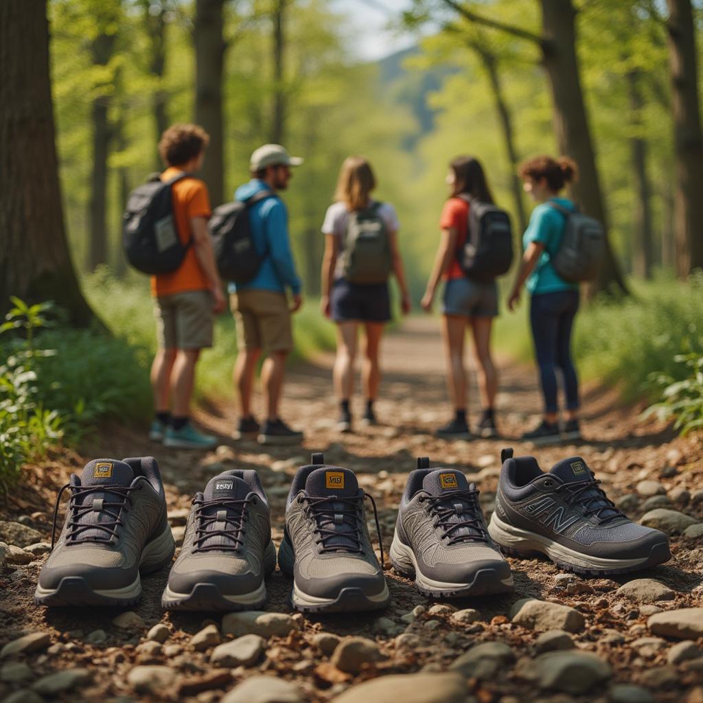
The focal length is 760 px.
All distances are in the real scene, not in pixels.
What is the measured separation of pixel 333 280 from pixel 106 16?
7.30 metres

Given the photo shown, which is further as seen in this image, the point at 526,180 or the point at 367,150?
the point at 367,150

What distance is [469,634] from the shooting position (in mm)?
2463

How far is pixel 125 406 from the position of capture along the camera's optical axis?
229 inches

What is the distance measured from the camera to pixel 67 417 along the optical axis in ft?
15.8

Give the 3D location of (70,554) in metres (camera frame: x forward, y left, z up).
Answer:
(2.55, 0.94, -0.68)

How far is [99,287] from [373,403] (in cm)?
454

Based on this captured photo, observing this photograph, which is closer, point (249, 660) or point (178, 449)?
point (249, 660)

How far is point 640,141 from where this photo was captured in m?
22.0

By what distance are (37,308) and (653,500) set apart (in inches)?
144

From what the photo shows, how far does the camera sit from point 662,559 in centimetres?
288

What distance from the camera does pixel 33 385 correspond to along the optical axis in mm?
4980

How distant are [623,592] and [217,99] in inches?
366

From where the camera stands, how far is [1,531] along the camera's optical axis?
3.37 metres

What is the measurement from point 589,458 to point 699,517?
1.70m

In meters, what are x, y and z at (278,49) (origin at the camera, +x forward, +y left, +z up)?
(20.00, 1.92, 7.93)

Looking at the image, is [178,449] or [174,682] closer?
[174,682]

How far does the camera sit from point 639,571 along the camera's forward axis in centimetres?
298

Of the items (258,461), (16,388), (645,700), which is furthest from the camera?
(258,461)

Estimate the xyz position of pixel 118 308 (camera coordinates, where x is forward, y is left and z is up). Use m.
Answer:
(8.55, 2.61, 0.48)

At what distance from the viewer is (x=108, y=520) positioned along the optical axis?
271cm

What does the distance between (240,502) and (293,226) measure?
83.4 ft

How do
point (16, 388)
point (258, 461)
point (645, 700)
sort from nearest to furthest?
point (645, 700), point (16, 388), point (258, 461)
